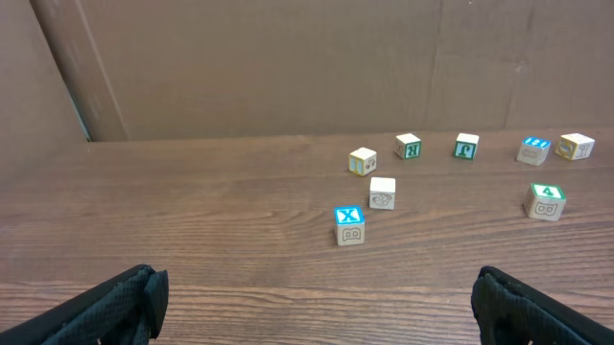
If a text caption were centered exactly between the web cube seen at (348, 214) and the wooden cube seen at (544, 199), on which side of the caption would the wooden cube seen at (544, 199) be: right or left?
right
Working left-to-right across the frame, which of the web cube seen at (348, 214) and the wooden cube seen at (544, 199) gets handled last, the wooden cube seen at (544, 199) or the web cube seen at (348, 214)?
the wooden cube
